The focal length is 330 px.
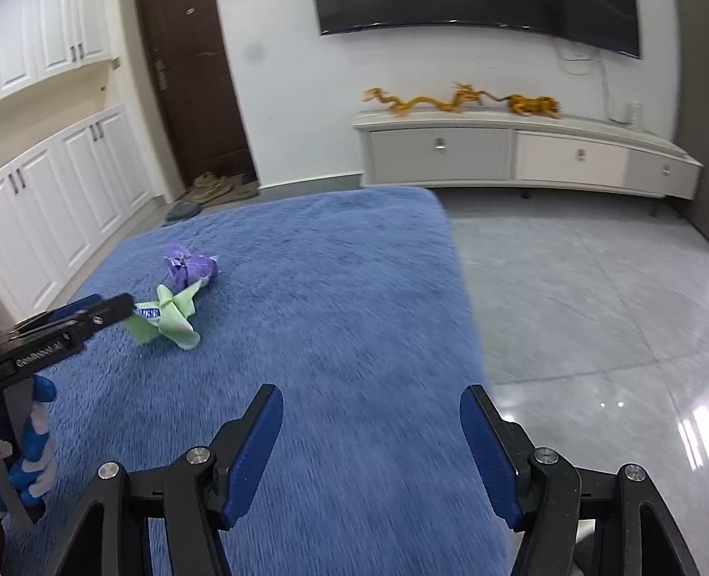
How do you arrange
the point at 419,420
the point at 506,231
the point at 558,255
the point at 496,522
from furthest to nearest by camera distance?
the point at 506,231 > the point at 558,255 > the point at 419,420 > the point at 496,522

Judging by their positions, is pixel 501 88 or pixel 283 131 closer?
pixel 501 88

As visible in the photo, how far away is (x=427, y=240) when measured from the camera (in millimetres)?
328

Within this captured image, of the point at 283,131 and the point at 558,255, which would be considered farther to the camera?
the point at 283,131

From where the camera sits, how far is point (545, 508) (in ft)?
0.168

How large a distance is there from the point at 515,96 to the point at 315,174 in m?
1.046

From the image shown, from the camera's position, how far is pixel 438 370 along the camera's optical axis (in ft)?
0.688

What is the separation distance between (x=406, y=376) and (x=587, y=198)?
168.6 cm

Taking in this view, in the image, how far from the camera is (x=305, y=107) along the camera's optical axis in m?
1.385

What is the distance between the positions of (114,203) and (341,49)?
1.776 metres

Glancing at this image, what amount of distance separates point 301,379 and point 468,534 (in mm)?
150

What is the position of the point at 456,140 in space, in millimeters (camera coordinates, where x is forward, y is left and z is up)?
(1153, -394, 584)

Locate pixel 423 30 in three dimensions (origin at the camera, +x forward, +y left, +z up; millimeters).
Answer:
(1076, -276, 1128)

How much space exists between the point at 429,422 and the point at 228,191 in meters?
2.148

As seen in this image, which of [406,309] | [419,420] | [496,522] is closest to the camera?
[496,522]

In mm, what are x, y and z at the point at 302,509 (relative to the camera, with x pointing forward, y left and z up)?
(151, 31, -123)

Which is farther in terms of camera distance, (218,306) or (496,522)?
(218,306)

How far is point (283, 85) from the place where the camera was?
4.334 ft

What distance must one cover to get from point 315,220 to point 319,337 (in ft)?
0.642

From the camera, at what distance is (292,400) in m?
0.211

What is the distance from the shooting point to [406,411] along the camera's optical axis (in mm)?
191

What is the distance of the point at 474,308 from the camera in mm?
890

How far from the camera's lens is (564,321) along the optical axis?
784 mm
